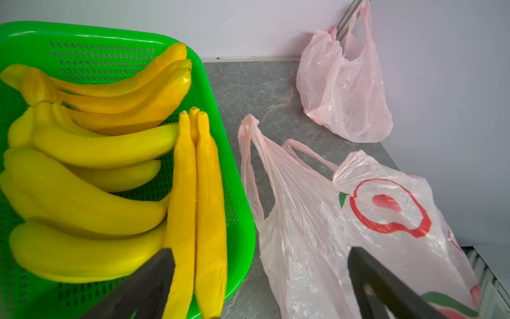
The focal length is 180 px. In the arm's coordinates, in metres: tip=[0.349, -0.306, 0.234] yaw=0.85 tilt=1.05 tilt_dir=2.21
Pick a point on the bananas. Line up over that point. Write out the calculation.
Bananas: at (82, 193)
Going straight down, the gripper lands at: (223, 265)
Error right in the picture ≈ -0.142 m
Error up in the picture ≈ 0.057 m
Picture right, in the arm's axes = (cos(yaw), sin(yaw)) = (cos(0.85), sin(0.85)) = (0.660, 0.751)
Picture up, in the arm's axes = (-sin(yaw), cos(yaw)) = (-0.751, 0.660)
Move = error right × picture right + error up × picture up = -0.142 × (0.660, 0.751) + 0.057 × (-0.751, 0.660) = (-0.137, -0.069) m
New position = tip + move = (0.349, -0.306) + (-0.137, -0.069) = (0.212, -0.375) m
Distance to move = √((-0.137)² + (-0.069)²) = 0.153 m
Already lined up (within 0.02 m)? 0.153 ≥ 0.02, so no
